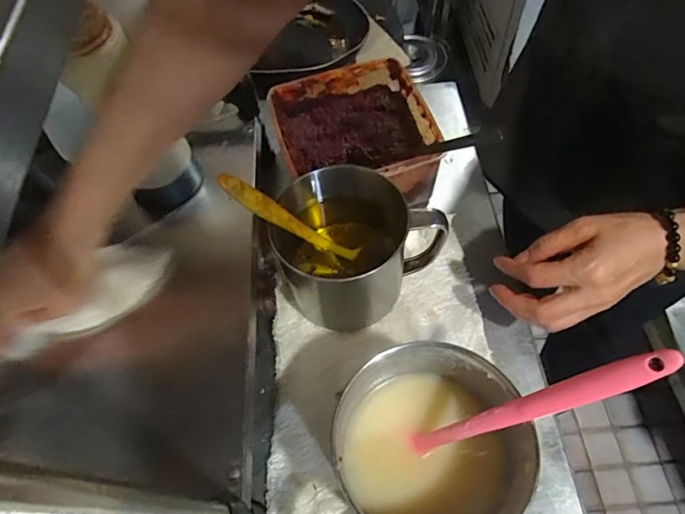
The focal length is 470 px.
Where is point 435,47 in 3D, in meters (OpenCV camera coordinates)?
(0.276, -0.620, 1.397)

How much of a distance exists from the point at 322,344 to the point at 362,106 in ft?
0.859

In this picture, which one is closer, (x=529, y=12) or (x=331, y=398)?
(x=331, y=398)

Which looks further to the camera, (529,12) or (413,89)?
(529,12)

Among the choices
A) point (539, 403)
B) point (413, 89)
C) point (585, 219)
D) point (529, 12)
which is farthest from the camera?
point (529, 12)

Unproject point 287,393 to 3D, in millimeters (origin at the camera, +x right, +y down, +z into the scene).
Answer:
(-48, 120, 412)

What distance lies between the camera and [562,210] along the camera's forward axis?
613 millimetres

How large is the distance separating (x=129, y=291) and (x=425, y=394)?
256 millimetres

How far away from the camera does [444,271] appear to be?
0.460 metres

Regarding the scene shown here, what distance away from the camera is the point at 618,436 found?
103.8 cm

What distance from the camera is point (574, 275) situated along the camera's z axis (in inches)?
13.49

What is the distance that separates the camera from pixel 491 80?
1.282m

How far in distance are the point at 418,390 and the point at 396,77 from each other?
32.8 centimetres

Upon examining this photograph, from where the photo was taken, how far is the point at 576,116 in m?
0.493

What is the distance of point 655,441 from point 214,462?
106.9 centimetres

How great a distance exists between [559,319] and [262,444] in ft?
0.857

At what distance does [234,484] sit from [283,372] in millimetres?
116

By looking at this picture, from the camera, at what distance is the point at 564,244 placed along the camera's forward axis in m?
0.369

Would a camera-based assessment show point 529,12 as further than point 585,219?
Yes

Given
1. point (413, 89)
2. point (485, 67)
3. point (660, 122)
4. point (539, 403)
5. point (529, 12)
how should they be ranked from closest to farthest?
point (539, 403) < point (660, 122) < point (413, 89) < point (529, 12) < point (485, 67)

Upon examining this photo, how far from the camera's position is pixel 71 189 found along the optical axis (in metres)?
0.355

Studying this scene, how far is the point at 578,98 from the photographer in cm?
47.2

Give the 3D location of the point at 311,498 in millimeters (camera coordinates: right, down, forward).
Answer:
(-24, 189, 369)
